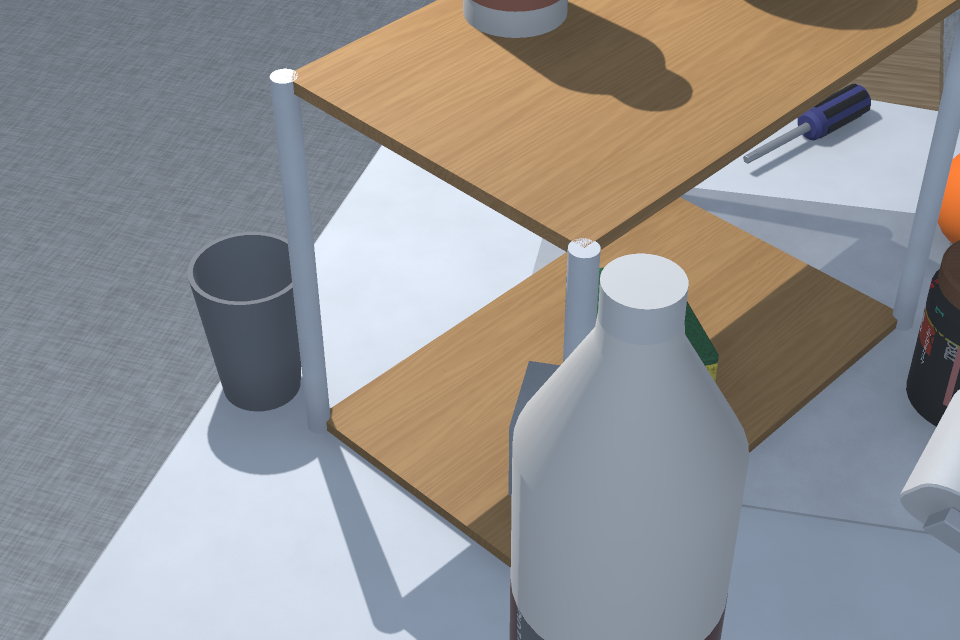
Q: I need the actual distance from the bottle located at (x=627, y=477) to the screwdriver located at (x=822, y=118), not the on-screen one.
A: Roughly 65 cm
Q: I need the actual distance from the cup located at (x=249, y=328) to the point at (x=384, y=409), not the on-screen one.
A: Roughly 10 cm
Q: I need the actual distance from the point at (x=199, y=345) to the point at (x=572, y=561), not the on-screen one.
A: Roughly 187 cm
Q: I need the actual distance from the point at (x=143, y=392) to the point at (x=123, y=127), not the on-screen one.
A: Roughly 73 cm
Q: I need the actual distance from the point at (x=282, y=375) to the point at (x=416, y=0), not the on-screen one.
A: Roughly 238 cm
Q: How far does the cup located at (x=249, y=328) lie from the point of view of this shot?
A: Roughly 86 cm
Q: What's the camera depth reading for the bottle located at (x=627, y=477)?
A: Roughly 53 cm
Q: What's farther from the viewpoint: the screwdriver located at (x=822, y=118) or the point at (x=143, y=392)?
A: The point at (x=143, y=392)
